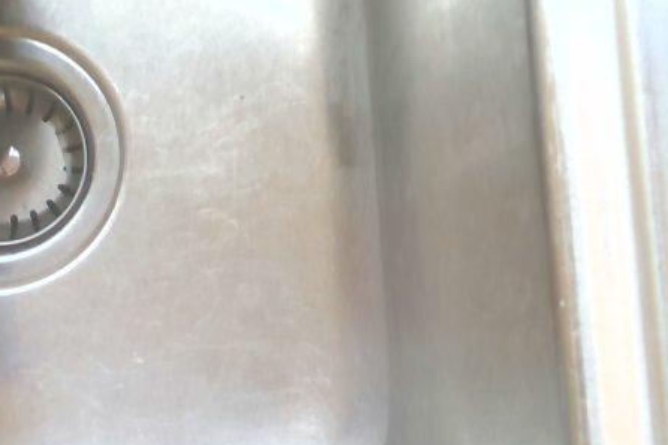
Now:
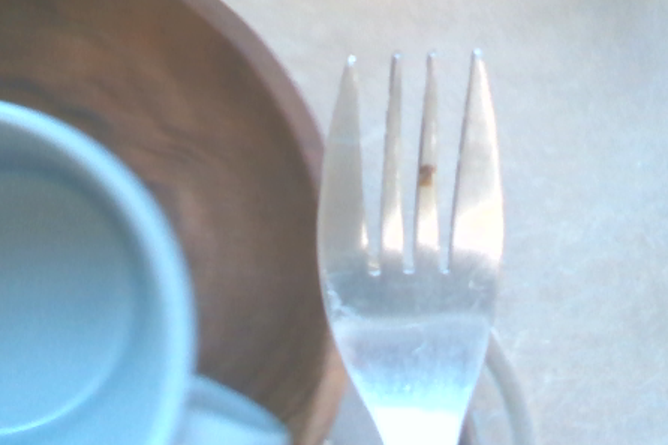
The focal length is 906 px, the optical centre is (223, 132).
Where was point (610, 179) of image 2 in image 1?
out of view
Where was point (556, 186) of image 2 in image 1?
out of view
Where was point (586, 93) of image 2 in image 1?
out of view
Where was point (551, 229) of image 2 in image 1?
[153, 26]
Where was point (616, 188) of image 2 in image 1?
[199, 5]
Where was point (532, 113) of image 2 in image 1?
out of view
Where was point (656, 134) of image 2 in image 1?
out of view
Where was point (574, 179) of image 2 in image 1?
out of view
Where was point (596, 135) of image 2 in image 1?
out of view
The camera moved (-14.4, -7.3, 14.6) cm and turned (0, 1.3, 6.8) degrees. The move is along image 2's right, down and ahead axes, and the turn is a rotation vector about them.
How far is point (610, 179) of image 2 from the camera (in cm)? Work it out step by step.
In image 1: out of view, so can't triangulate
Estimated depth ≈ 27.2 cm
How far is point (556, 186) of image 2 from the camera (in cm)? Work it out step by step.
In image 1: out of view, so can't triangulate
Estimated depth ≈ 27.1 cm
